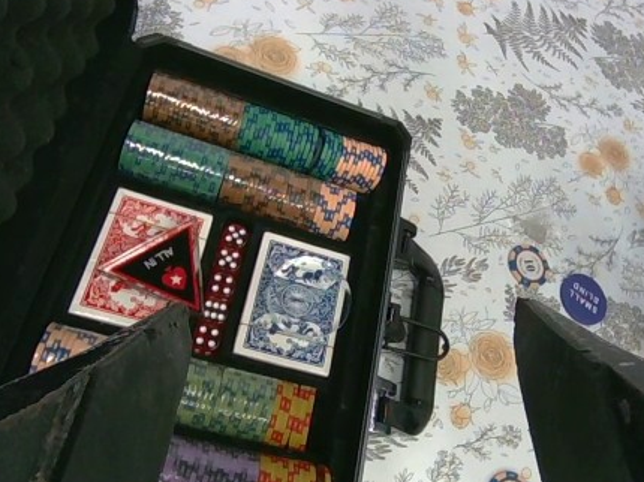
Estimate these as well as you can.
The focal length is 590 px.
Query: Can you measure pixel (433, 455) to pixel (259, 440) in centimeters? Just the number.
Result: 13.7
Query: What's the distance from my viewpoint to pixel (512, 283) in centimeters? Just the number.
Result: 49.5
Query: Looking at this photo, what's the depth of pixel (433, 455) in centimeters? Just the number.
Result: 41.4
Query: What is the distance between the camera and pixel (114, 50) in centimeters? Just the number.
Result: 40.1
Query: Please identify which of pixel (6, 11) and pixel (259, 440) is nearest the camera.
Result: pixel (6, 11)
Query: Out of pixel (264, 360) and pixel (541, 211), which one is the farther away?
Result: pixel (541, 211)
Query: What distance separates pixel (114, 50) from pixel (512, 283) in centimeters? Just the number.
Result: 35.7
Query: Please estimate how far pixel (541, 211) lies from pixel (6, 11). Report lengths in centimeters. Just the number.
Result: 44.4
